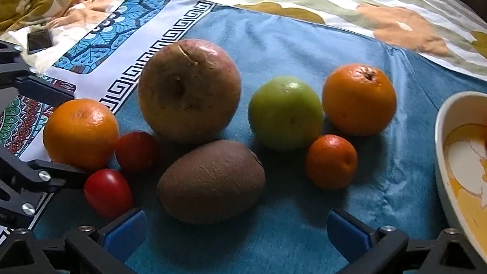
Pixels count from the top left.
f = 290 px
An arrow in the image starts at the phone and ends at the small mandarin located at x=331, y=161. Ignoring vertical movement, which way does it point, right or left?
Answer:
Right.
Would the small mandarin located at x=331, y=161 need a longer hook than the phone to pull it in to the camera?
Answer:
No.
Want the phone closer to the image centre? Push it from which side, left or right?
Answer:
Left.
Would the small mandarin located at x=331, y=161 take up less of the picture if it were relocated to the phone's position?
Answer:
Yes.
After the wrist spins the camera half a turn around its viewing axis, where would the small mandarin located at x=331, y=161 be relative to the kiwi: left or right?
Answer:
Left.
